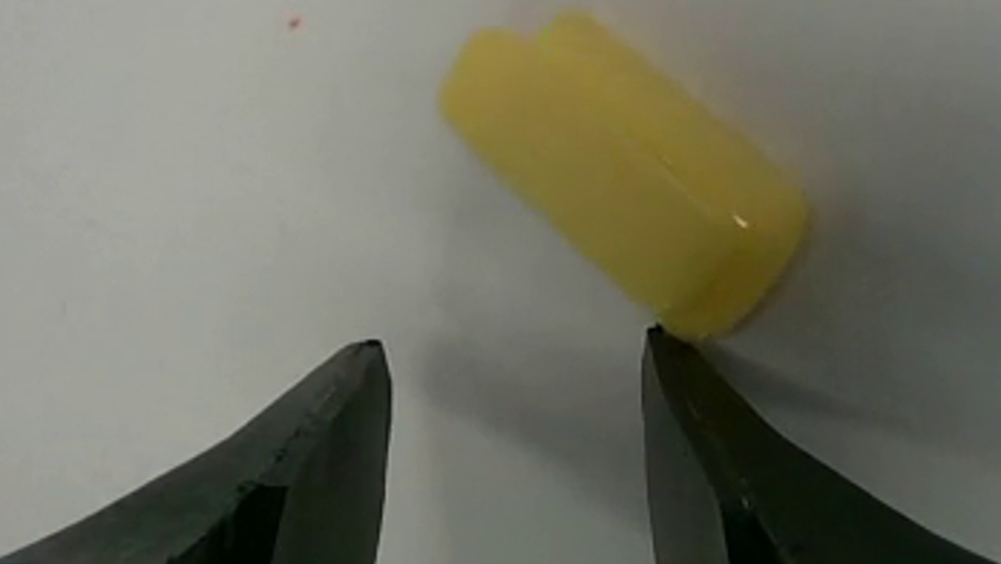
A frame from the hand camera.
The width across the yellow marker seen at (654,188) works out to 0.023 m.
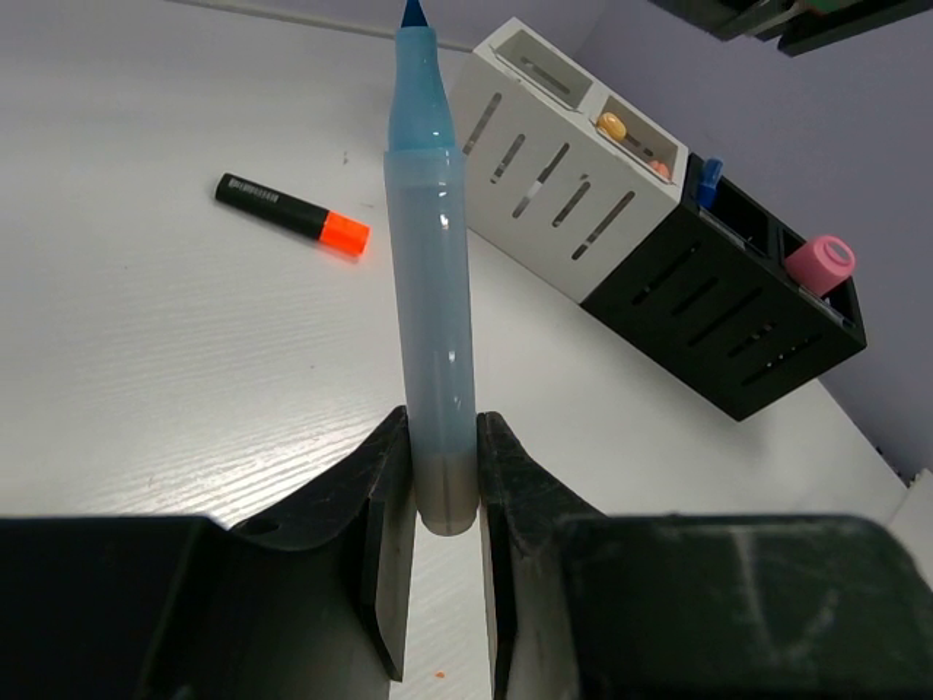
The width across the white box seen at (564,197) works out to 0.186 m.
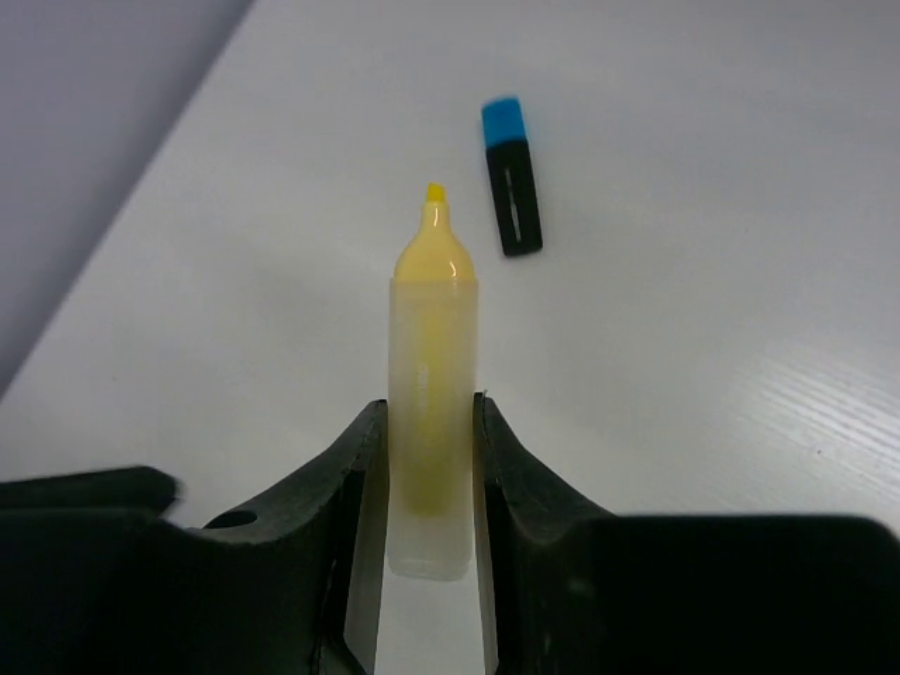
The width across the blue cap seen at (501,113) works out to 0.024 m.
